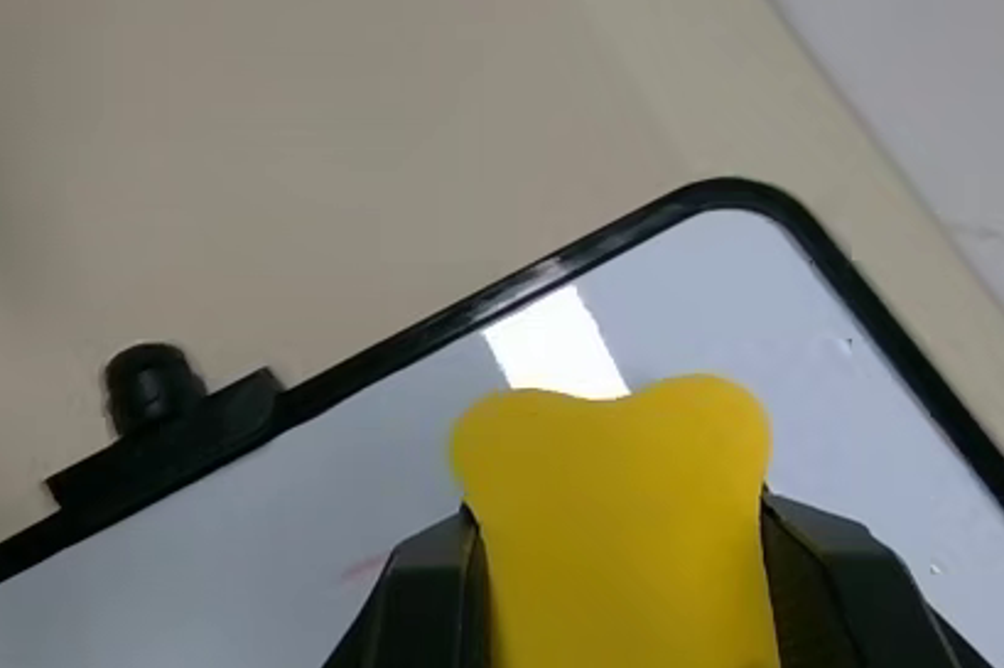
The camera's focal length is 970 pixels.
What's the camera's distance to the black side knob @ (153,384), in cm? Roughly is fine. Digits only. 13
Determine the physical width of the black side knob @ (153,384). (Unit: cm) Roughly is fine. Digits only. 1
